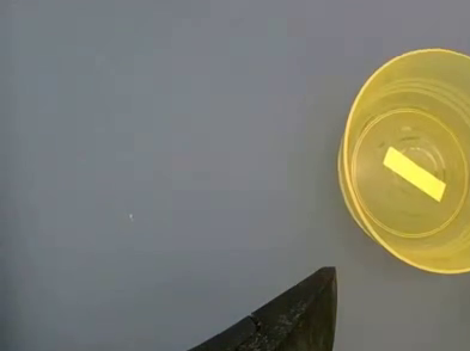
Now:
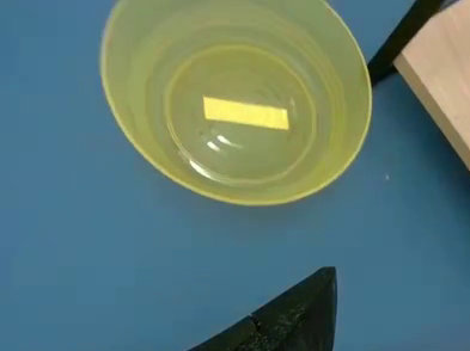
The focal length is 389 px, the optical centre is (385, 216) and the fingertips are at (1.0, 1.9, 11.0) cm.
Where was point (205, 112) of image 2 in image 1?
[385, 158]
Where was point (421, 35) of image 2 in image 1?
out of view
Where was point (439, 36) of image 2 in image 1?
out of view
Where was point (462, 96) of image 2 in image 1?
out of view
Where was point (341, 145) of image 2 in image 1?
[469, 246]
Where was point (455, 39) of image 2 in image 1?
out of view
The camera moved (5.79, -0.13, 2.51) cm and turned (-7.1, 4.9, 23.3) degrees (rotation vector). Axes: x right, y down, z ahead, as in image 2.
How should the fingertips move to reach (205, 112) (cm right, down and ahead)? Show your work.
In image 1: (385, 158)
Lens distortion: small
Corrected for the turn = (385, 158) rotated by (7.1, -4.9, -23.3) degrees = (318, 120)
Shift in x = 318 − 205 = 113 px
Pixels from centre = 318 − 385 = -67 px
Depth = (focal length × move right − pixels from centre × move ahead) ÷ shift = (389 × 5.79 − (-67) × 2.51) ÷ 113 = (2252.31 − (-168.17)) ÷ 113 = 2420.48 ÷ 113 = 21.4 cm
Right of the camera = (x − centre x) × depth ÷ focal length = (205 − 385) × 21.4 ÷ 389 = -9.9 cm
Down from the camera = (y − centre y) × depth ÷ focal length = (112 − 216) × 21.4 ÷ 389 = -5.7 cm
From the fingertips = (right, down, depth) − fingertips = (-9.9, -5.7, 21.4) − (1.0, 1.9, 11.0) = (-10.9, -7.6, 10.4) cm
If I closed now, would that point be between the fingertips? no
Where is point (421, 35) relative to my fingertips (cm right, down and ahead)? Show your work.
In image 1: out of view, so can't triangulate
Depth by eye ≈ 23.6 cm
Right of the camera = (x − centre x) × depth ÷ focal length = (421 − 385) × 23.6 ÷ 389 = 2.2 cm
Down from the camera = (y − centre y) × depth ÷ focal length = (35 − 216) × 23.6 ÷ 389 = -11.0 cm
From the fingertips = (right, down, depth) − fingertips = (2.2, -11.0, 23.6) − (1.0, 1.9, 11.0) = (1.2, -12.9, 12.6) cm
If I closed now, would that point be between the fingertips? no
